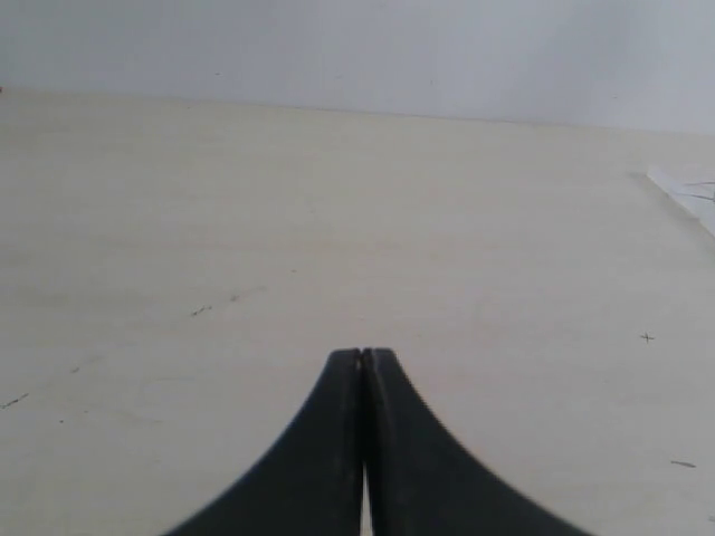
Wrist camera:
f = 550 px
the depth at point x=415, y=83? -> 668 mm
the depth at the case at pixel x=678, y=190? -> 599 mm
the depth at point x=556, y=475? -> 298 mm
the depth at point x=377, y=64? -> 646 mm
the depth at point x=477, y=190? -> 553 mm
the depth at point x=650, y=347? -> 389 mm
